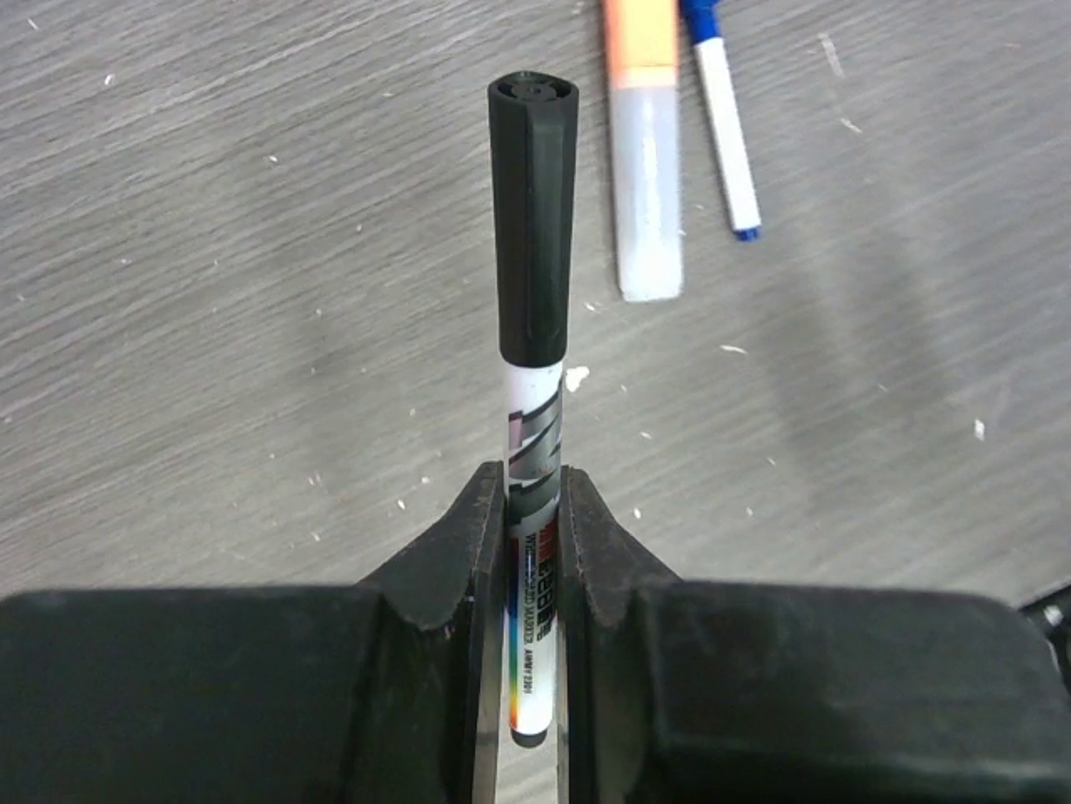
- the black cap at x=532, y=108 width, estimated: 0.4 in
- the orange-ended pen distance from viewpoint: 8.9 in
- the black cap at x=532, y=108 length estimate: 1.6 in
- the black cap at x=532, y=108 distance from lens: 3.3 in
